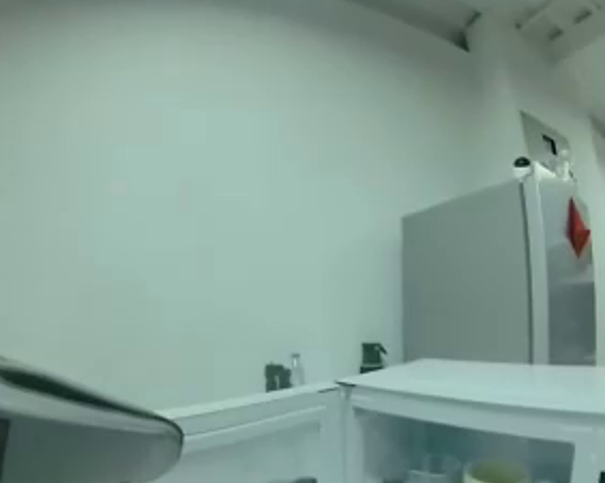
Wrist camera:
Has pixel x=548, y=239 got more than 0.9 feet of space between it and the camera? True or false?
True.
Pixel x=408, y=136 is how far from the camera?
About 4.8 feet.
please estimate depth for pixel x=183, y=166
About 3.7 feet.
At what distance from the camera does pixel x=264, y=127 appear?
About 4.1 feet.
